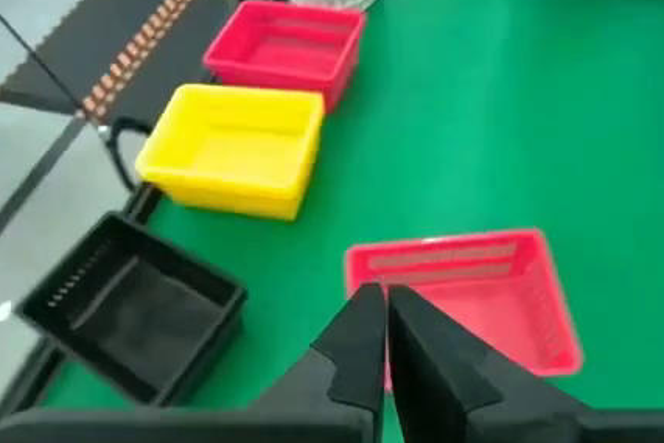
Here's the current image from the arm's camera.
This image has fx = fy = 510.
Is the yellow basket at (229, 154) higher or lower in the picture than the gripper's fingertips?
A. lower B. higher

B.

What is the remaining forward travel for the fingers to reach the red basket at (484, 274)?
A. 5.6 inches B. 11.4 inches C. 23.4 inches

B.

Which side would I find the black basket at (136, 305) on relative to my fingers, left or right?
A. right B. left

B.

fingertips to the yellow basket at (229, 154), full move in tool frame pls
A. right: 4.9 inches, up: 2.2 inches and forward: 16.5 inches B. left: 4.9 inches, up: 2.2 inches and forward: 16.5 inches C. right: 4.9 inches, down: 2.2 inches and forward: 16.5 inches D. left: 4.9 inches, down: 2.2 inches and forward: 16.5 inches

D.

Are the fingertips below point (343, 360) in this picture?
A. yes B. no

B.

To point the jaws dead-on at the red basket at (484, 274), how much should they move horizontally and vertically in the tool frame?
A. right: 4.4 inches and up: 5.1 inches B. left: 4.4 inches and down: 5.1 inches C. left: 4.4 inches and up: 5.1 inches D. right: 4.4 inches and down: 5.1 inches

D.

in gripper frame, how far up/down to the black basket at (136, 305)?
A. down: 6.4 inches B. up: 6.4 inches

A.

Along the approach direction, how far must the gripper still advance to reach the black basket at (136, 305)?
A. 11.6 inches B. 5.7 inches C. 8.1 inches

A.

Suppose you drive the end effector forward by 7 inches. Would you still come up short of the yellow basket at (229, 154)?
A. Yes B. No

A.

